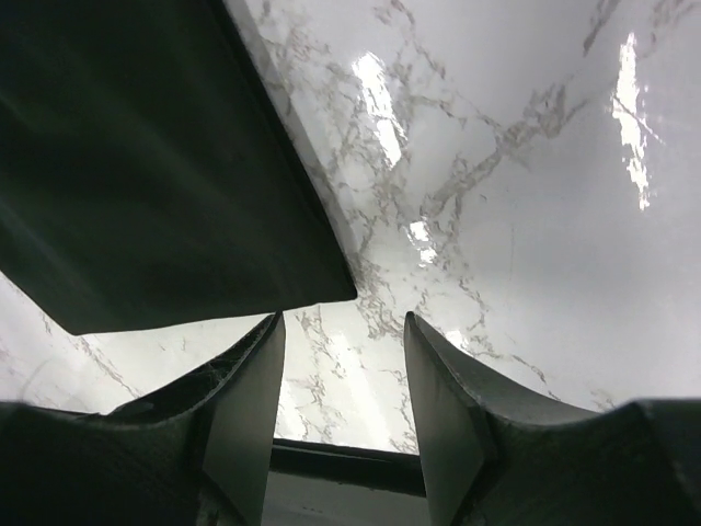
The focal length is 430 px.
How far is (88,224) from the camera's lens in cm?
21.2

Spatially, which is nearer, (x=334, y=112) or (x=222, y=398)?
(x=222, y=398)

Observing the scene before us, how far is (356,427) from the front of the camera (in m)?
0.239

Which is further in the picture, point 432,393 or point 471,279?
point 471,279

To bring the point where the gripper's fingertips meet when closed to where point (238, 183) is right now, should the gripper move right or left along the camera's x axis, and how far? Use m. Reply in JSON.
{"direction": "left", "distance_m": 0.041}

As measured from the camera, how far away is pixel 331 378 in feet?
0.739

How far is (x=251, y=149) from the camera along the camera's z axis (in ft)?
0.520

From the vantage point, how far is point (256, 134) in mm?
155

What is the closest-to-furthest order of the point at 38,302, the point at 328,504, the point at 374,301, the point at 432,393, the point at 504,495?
the point at 504,495
the point at 432,393
the point at 374,301
the point at 38,302
the point at 328,504

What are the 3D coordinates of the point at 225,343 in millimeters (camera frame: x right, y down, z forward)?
(-71, 46, 246)

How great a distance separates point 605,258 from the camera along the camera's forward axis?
0.137m

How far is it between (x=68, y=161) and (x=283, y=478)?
24.1cm

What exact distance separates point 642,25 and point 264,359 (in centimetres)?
12.6

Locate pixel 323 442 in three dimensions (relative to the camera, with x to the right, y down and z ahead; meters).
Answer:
(-0.015, 0.109, 0.260)

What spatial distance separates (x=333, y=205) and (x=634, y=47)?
104 mm

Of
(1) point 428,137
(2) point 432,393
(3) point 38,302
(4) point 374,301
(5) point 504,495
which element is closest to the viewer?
(5) point 504,495

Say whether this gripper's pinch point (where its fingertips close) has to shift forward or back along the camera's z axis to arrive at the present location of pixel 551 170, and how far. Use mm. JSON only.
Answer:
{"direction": "back", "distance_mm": 19}

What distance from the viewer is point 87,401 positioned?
37.8 centimetres

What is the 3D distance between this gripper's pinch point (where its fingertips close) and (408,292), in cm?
3.8

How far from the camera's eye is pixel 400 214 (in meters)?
0.158

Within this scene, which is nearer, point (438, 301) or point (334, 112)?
point (334, 112)

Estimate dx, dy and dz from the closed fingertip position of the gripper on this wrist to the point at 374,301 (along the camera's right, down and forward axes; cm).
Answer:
(1.3, -0.4, 3.6)

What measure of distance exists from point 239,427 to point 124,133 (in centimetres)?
14.4

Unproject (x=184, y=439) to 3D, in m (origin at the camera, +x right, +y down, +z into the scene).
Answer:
(-0.023, 0.024, 0.059)

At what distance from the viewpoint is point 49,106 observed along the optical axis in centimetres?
18.0

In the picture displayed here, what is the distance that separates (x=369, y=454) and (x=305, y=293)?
12.2 cm

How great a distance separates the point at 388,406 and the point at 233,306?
93 millimetres
